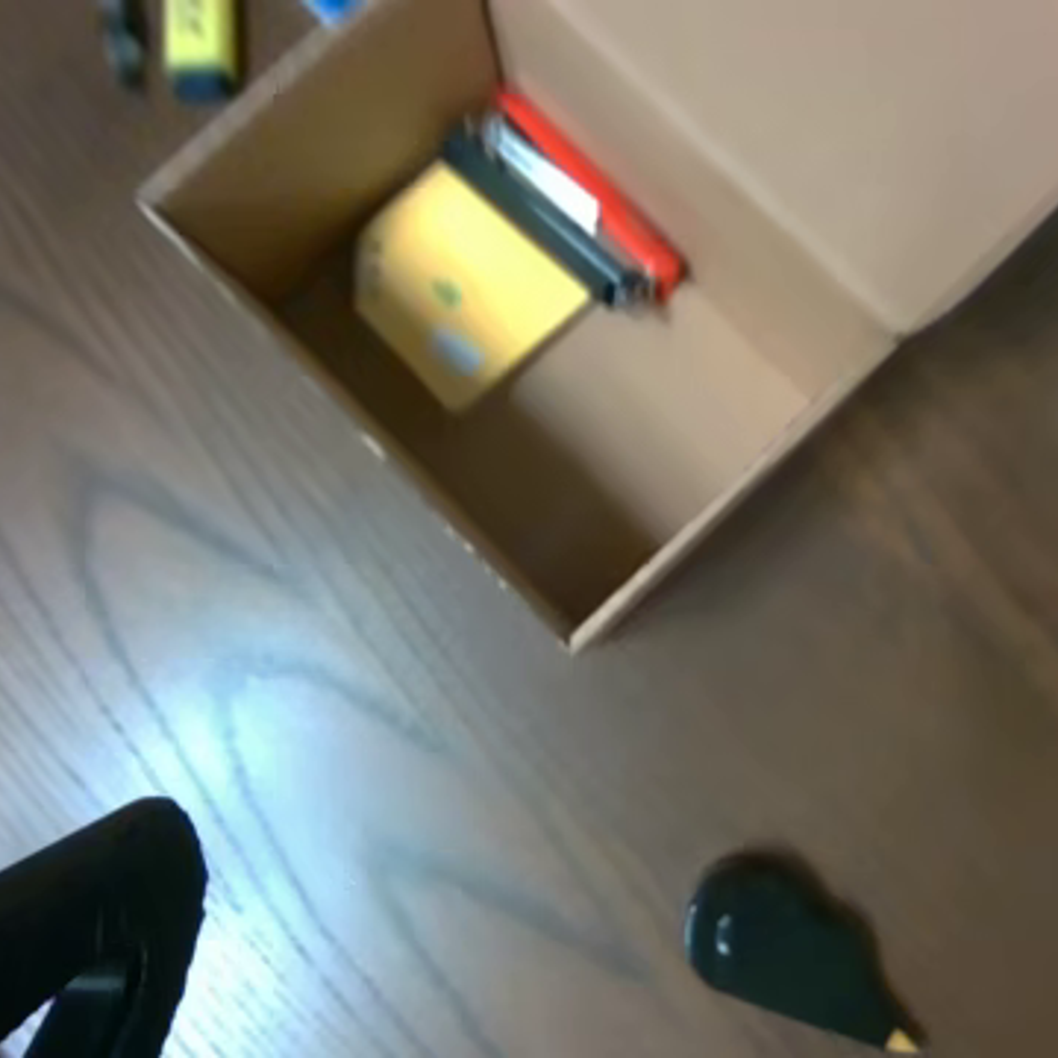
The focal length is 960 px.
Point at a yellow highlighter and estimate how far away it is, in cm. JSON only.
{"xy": [201, 72], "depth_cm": 38.0}
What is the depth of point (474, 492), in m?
0.372
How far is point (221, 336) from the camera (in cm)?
38.3
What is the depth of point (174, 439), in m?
0.379
